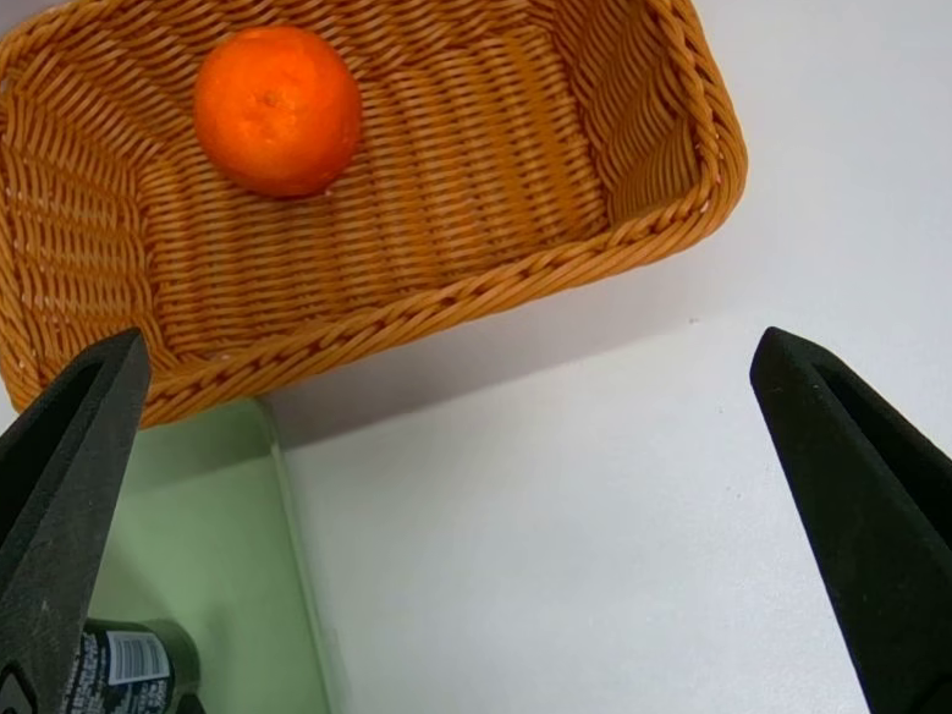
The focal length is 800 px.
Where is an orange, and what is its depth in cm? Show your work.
Pixel: (279, 111)
Edge pixels: (278, 25), (278, 199)
Size in the image = 199 − 25 = 174 px
Real size ≈ 7.0 cm
Depth = focal length × real size / size in the image = 800 × 7.0 / 174 = 32.2 cm
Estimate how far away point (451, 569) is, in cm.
35.2
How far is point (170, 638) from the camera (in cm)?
36.8
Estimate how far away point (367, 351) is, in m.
0.29
